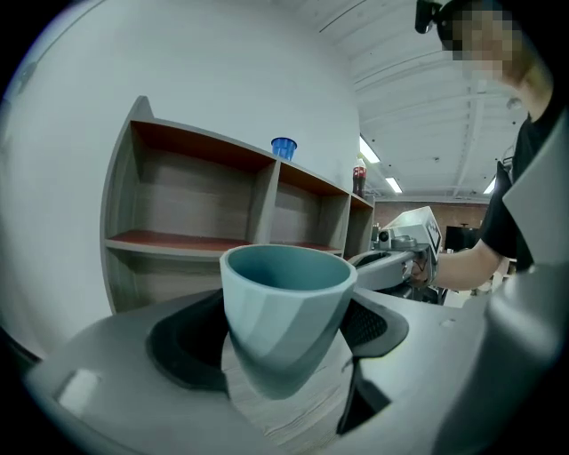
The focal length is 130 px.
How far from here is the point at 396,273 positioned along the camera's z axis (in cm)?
13.1

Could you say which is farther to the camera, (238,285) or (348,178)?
(348,178)

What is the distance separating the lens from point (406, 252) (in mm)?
144

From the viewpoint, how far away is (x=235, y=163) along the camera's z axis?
0.315 meters

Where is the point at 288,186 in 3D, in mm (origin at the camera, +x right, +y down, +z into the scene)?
(14, -140, 461)

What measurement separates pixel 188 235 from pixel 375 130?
282.5 centimetres

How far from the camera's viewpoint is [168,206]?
0.268 meters

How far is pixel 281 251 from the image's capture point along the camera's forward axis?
0.381 feet

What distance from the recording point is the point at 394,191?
3980 millimetres

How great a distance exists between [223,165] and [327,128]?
0.545 m

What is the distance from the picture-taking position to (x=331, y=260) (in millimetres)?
102

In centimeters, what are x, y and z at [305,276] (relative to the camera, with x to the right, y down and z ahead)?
(1.8, 4.4, 11.1)

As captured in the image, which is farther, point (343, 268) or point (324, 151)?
point (324, 151)

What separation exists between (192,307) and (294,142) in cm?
39.4

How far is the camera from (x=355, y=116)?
73.0 centimetres

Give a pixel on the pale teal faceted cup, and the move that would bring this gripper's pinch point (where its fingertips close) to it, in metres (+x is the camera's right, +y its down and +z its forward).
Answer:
(286, 311), offset (-0.007, -0.012, -0.052)

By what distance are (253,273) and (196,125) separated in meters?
0.426

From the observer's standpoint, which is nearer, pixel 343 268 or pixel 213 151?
pixel 343 268
